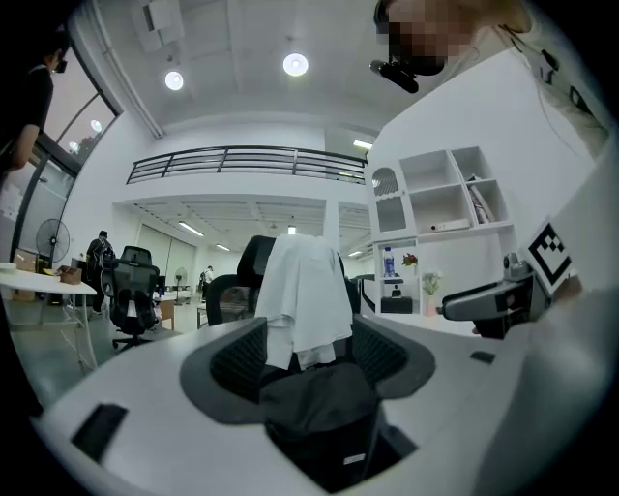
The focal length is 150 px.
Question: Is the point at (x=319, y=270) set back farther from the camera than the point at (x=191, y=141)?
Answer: No

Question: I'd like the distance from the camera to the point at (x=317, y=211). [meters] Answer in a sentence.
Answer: It's about 3.27 meters away.

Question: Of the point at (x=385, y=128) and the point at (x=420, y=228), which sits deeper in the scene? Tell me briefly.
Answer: Farther: the point at (x=385, y=128)

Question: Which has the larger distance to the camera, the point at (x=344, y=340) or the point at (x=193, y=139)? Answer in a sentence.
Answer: That's the point at (x=193, y=139).

